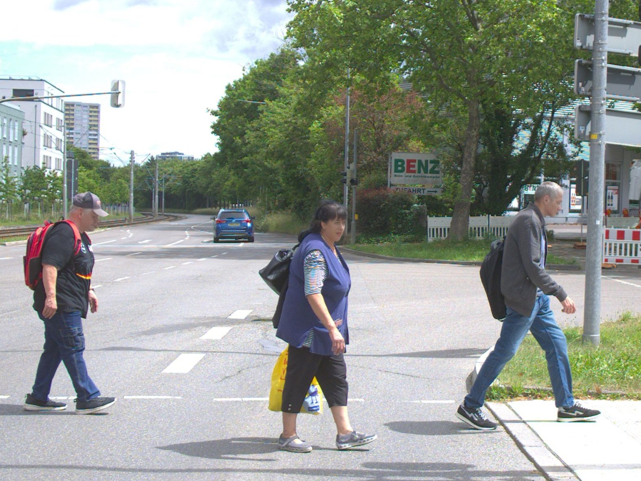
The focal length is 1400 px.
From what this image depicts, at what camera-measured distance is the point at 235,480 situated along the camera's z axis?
7.95 meters

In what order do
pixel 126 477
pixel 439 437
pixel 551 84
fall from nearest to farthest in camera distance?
1. pixel 126 477
2. pixel 439 437
3. pixel 551 84

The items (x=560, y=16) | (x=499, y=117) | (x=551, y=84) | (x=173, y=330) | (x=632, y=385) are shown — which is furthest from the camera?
(x=499, y=117)

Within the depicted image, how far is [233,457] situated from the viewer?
871 cm

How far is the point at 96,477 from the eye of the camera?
8057 millimetres

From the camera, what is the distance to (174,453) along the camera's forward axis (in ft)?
29.5

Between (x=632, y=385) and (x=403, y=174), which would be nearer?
(x=632, y=385)

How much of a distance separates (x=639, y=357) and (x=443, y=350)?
2.58 m

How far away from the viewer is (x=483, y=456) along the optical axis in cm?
884

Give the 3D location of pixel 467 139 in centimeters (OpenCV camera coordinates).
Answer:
(549, -373, 5217)

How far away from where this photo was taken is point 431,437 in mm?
9577

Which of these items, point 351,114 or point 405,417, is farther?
point 351,114

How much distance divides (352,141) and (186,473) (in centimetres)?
5380

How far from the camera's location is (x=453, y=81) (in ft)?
152

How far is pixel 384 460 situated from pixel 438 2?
132ft

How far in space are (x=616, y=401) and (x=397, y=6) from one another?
109 ft

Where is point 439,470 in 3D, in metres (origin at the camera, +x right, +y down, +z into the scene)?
(0.71, 1.38, 8.39)

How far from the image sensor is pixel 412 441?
371 inches

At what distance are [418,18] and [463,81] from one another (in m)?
6.08

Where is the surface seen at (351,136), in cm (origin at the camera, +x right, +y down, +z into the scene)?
(134, -442, 5978)

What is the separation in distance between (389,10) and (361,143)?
51.7 ft

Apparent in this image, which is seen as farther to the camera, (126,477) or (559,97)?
(559,97)

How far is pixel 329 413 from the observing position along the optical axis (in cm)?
884
